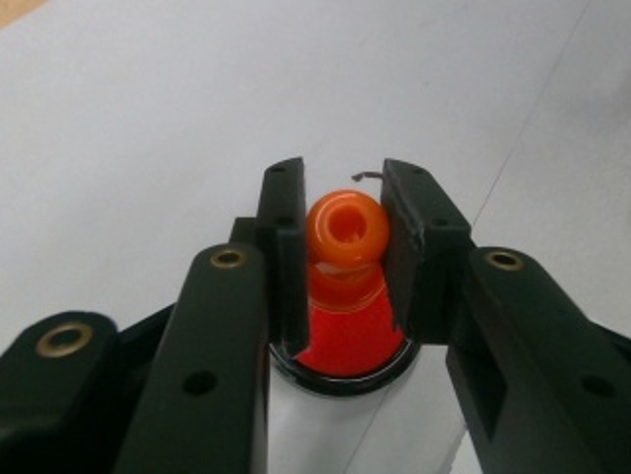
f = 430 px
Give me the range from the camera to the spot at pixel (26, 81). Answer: ~22.8cm.
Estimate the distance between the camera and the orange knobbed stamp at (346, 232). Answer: ~10.3cm.
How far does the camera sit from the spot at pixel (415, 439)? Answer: ~15.6cm.
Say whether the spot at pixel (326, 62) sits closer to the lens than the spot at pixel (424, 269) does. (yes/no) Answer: No.
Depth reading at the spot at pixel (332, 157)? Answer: ~21.8cm.
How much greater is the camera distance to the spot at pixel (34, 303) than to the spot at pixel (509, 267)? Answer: ~9.7cm.
